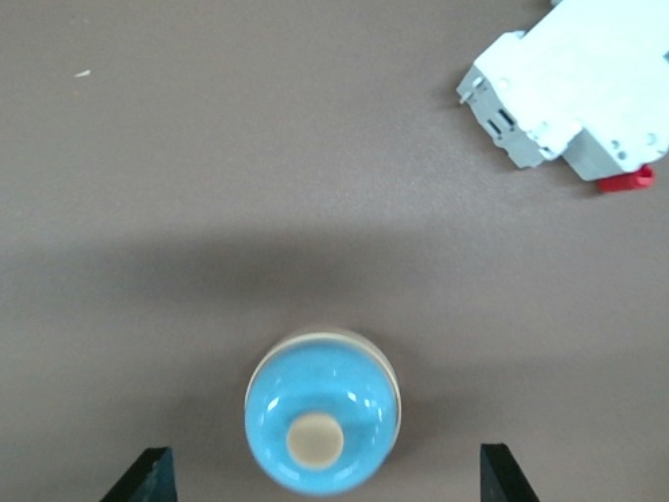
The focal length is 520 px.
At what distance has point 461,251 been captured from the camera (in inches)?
8.21

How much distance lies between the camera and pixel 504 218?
20.7cm

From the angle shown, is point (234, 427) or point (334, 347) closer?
point (334, 347)

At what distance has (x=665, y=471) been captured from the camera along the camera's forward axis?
20.8cm

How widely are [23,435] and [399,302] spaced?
6.57 inches

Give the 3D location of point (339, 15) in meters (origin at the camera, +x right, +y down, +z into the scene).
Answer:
(0.002, -0.093, 0.207)

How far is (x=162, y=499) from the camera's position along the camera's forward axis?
0.14m

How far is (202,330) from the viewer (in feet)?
0.71

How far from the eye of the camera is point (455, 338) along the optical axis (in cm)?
21.0

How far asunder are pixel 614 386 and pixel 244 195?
0.561 ft

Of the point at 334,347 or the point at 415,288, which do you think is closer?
the point at 334,347

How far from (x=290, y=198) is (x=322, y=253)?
0.03 metres

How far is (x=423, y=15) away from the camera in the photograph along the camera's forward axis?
206mm

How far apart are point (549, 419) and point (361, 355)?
0.288 ft

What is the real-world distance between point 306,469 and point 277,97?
14.0 centimetres

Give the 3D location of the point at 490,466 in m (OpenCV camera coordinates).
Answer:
(0.040, 0.055, 0.129)

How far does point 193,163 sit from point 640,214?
18.2cm

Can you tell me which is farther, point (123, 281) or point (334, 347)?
point (123, 281)

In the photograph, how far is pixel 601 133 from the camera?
0.553 feet

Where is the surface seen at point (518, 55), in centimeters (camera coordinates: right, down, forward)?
(6.0, -6.4, 16.8)

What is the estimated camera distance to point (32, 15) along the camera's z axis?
0.701ft
